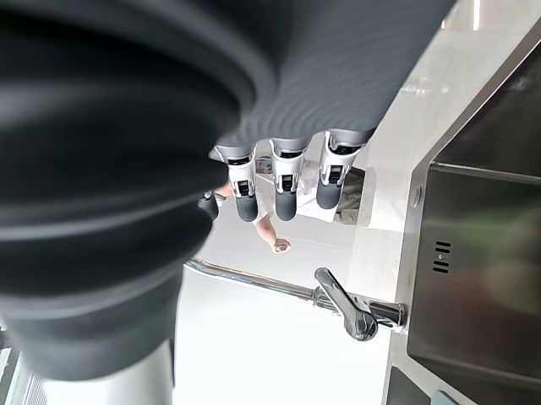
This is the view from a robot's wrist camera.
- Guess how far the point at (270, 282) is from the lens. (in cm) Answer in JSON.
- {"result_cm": 38.1}
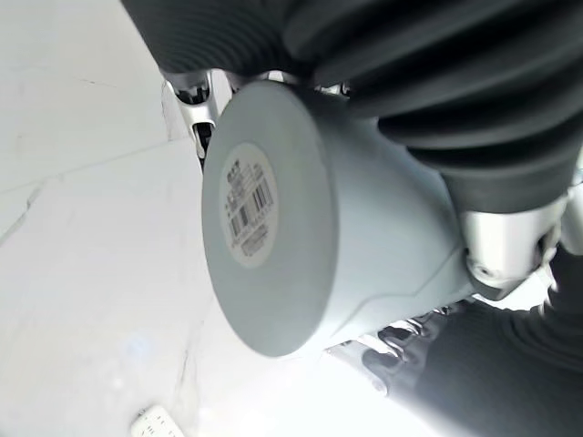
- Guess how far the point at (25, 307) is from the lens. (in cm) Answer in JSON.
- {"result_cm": 49.0}
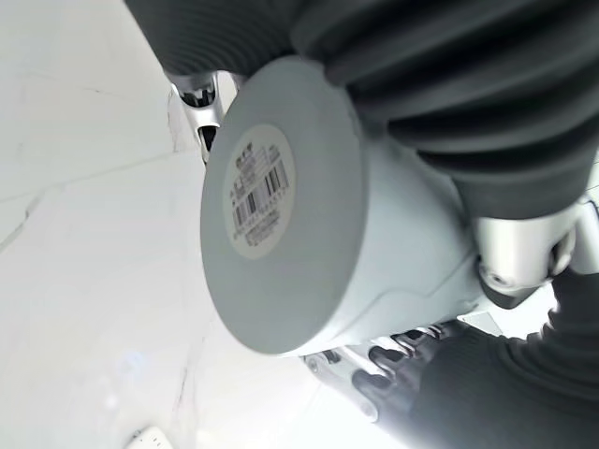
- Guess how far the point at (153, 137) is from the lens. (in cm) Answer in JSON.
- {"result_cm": 64.6}
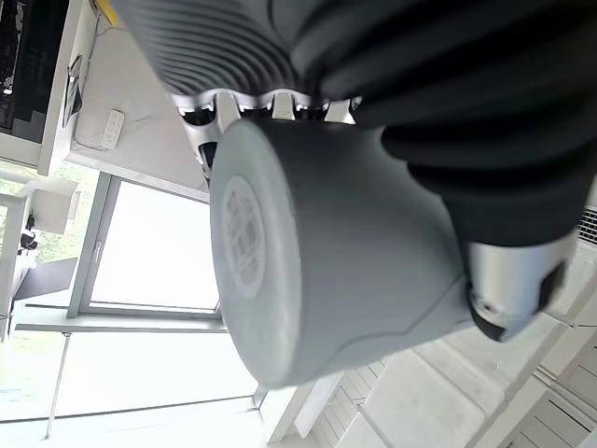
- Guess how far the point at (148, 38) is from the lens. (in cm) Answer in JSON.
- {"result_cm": 7.0}
